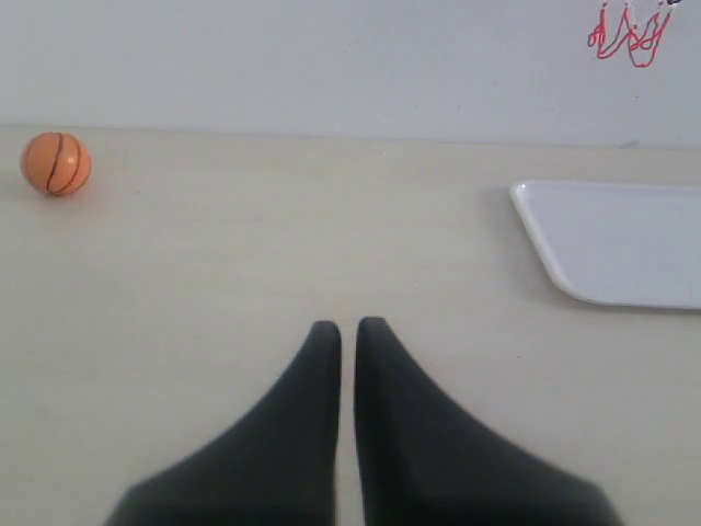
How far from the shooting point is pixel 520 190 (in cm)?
56.6

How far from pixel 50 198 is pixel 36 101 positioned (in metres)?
0.213

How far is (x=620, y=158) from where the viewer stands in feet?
2.224

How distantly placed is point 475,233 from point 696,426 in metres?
0.229

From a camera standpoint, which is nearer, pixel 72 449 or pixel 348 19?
pixel 72 449

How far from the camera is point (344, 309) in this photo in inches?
16.15

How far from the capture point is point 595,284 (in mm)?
445

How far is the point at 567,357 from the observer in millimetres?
377

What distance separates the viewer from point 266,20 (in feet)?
1.982

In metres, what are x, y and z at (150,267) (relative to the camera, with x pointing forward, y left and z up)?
(0.444, 0.162, -0.024)

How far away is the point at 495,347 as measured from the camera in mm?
384

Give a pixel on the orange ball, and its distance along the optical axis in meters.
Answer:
(57, 163), 0.496 meters

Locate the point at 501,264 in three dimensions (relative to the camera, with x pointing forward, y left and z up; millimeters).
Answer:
(467, -132, -22)

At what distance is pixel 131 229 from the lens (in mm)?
489

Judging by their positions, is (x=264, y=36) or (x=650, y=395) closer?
(x=650, y=395)

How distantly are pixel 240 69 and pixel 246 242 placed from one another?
0.856 ft

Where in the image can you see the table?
(274,251)

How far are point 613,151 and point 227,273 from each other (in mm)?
525

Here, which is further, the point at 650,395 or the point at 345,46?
the point at 345,46
